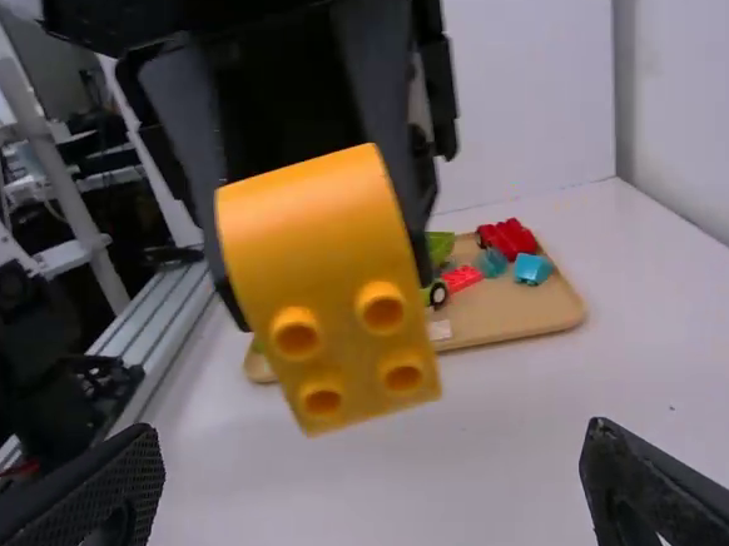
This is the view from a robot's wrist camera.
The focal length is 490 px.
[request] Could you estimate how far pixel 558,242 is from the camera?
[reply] roughly 26.4 inches
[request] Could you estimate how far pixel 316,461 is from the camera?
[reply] roughly 16.6 inches
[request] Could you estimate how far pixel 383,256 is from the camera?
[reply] roughly 3.3 inches
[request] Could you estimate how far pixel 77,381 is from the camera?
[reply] roughly 17.8 inches
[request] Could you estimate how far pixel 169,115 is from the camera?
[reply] roughly 4.7 inches
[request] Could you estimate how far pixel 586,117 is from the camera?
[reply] roughly 31.0 inches
